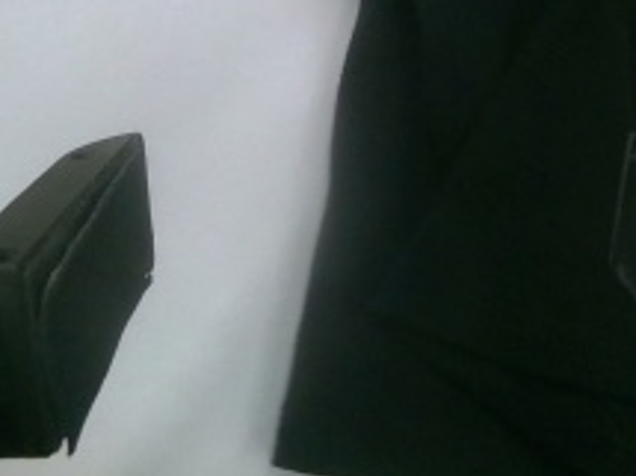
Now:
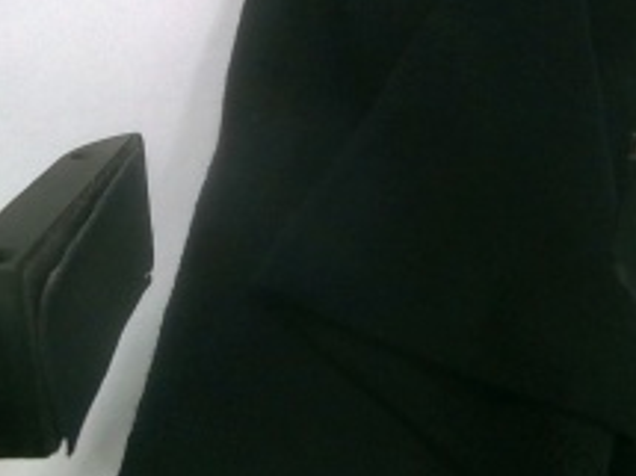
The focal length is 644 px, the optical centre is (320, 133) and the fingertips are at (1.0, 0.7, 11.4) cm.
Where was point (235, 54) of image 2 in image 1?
[335, 125]
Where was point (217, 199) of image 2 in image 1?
[327, 239]
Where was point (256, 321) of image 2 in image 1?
[373, 342]
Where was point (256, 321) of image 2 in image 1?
[373, 342]
